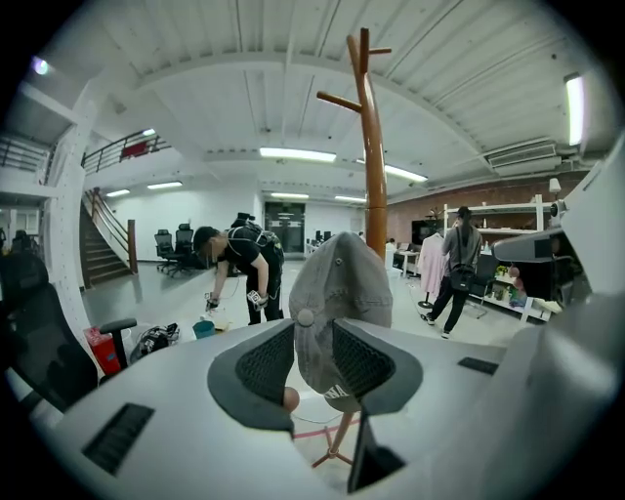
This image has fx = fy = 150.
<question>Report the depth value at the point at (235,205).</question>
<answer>~3548 millimetres</answer>
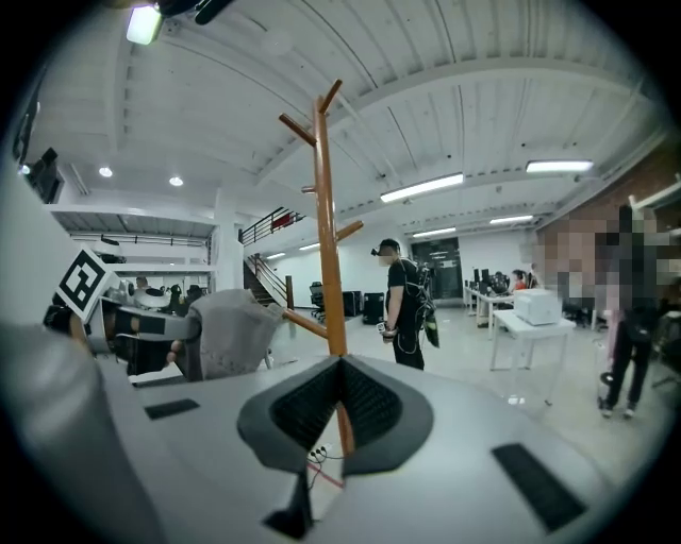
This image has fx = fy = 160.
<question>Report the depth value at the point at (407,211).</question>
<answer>~3533 millimetres</answer>
